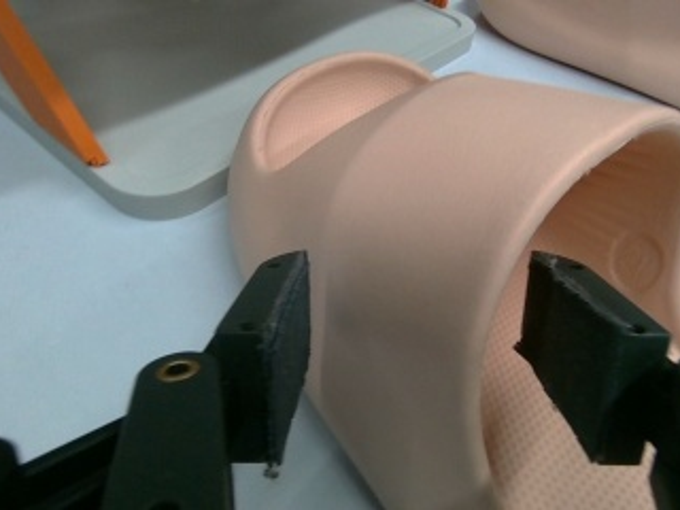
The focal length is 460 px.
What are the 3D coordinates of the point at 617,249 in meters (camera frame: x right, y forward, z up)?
(0.086, 0.136, 0.002)

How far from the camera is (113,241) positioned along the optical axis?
0.166 m

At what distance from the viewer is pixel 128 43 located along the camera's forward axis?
0.236 m

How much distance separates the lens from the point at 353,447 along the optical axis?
0.112 meters

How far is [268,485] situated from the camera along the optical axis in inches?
4.64

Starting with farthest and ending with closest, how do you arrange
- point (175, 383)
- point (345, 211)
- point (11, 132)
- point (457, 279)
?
point (11, 132) → point (345, 211) → point (457, 279) → point (175, 383)

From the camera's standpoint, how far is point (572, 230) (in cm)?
14.3

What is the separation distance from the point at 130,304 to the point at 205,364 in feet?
0.319

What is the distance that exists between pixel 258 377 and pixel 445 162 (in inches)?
2.27

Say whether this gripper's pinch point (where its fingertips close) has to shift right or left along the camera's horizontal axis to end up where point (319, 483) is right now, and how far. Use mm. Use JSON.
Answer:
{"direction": "left", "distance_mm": 24}

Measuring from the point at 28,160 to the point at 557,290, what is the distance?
0.198 metres

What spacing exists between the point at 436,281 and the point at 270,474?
0.069 m

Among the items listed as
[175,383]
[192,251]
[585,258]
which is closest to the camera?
[175,383]

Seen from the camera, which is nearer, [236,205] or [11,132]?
[236,205]

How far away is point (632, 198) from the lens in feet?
0.414

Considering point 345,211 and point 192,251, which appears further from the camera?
point 192,251

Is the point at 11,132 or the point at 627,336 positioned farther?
the point at 11,132

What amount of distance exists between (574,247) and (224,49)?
194 millimetres

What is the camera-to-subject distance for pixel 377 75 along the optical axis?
0.182 m

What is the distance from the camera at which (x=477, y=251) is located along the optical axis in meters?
0.082

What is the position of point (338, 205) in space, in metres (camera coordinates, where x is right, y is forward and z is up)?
(0.000, 0.108, 0.012)

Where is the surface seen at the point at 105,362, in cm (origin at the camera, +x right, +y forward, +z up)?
(-6.7, 13.7, -3.1)

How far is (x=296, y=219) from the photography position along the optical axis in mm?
111

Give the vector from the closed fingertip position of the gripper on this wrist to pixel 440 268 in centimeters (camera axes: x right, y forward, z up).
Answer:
(0.0, -2.6, 0.5)

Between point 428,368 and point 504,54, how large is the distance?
263 millimetres

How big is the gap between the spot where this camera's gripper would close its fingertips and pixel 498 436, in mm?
49

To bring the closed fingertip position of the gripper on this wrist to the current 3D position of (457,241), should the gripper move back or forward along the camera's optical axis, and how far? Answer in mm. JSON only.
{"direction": "back", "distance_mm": 26}
